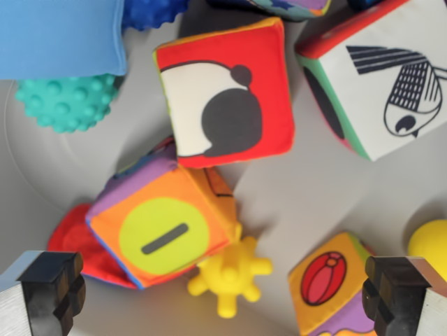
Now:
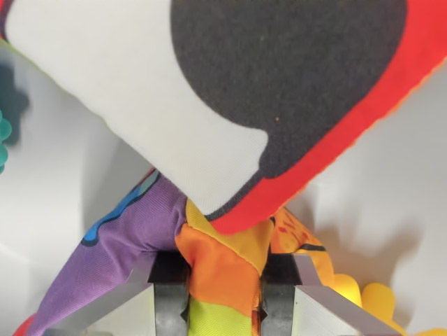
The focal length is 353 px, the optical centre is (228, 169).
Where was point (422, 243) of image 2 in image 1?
[279, 225]
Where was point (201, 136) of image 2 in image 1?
[209, 144]
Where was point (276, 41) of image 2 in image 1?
[240, 127]
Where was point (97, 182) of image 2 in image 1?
[137, 138]
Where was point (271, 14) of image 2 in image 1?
[241, 120]
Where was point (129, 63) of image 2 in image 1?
[197, 116]
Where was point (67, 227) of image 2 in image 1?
[111, 154]
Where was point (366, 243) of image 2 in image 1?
[254, 215]
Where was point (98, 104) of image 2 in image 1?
[183, 123]
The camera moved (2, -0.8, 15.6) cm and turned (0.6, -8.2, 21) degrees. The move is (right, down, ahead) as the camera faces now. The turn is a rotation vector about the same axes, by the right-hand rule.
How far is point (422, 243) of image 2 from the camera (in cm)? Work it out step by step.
Same point in image 1: (279, 225)
Lens distortion: small
Corrected for the turn = (279, 225) rotated by (-0.6, 8.2, -21) degrees = (349, 199)
Shift in x = 349 − 422 = -73 px
Pixels from centre = 349 − 228 = 121 px
Depth = (focal length × move right − pixels from centre × move ahead) ÷ shift = (353 × 2 − 121 × 15.6) ÷ (-73) = (706 − 1887.6) ÷ (-73) = -1181.6 ÷ (-73) = 16.2 cm
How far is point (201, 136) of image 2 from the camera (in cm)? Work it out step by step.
Same point in image 1: (209, 144)
Lens distortion: small
Corrected for the turn = (209, 144) rotated by (-0.6, 8.2, -21) degrees = (251, 147)
Shift in x = 251 − 201 = 50 px
Pixels from centre = 251 − 228 = 23 px
Depth = (focal length × move right − pixels from centre × move ahead) ÷ shift = (353 × 2 − 23 × 15.6) ÷ 50 = (706 − 358.8) ÷ 50 = 347.2 ÷ 50 = 6.9 cm
